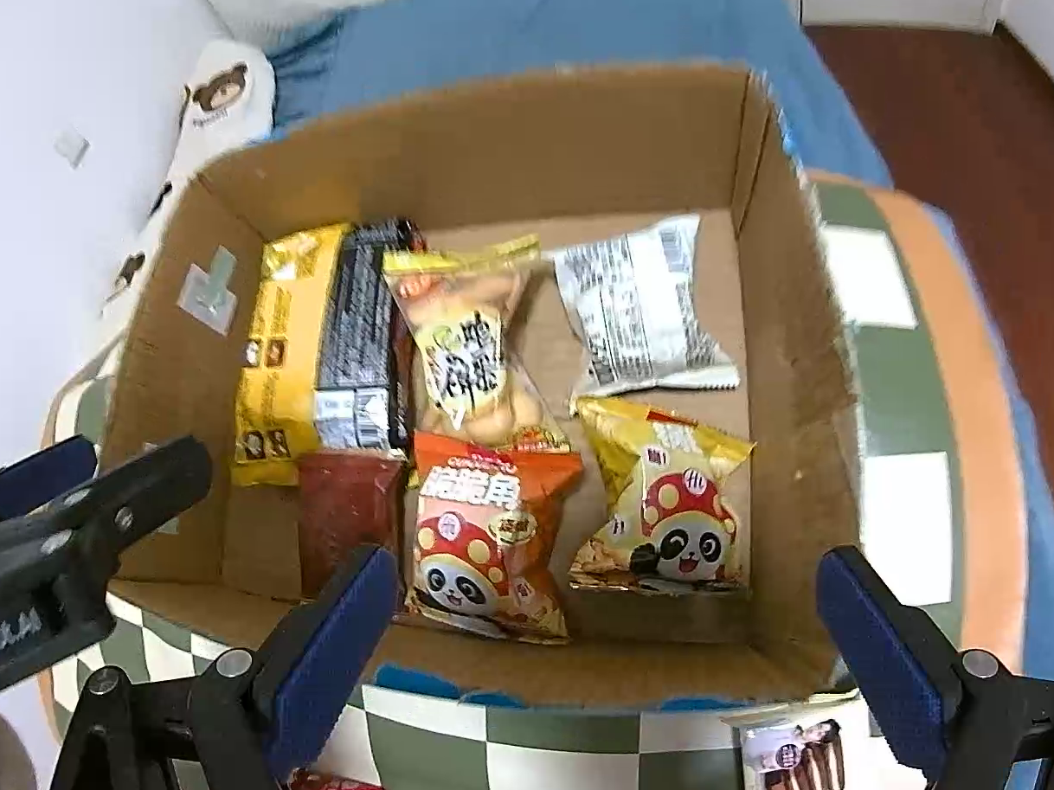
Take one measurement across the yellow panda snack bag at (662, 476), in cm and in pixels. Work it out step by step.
True size ~ 7.8 cm
Edges: (655, 592), (666, 412)
Size in the image = sqrt((666 - 655)**2 + (592 - 412)**2) = 180 px
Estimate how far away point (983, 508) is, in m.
0.213
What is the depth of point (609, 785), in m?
0.216
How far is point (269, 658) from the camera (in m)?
0.066
